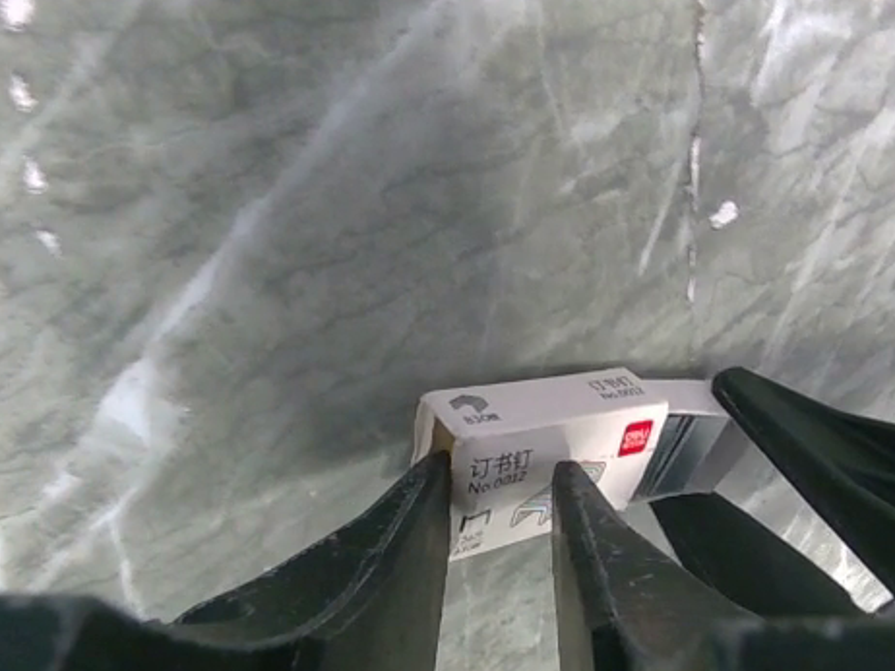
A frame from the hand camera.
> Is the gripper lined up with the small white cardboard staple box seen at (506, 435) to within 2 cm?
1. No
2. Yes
2
